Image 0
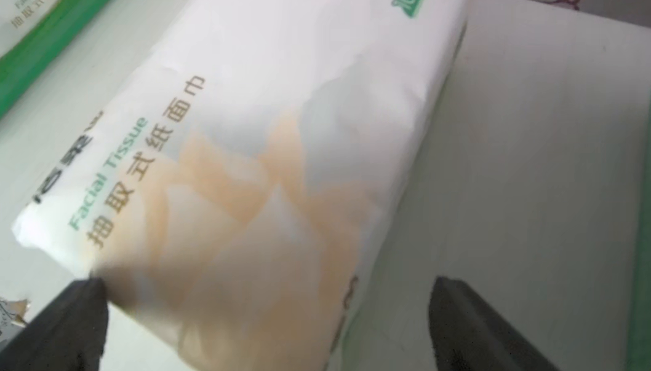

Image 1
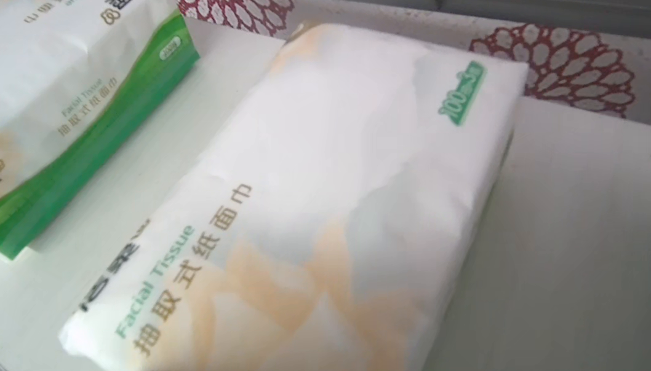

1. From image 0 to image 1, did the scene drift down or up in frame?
Down
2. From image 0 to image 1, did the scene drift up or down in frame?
Down
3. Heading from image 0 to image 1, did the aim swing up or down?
Up
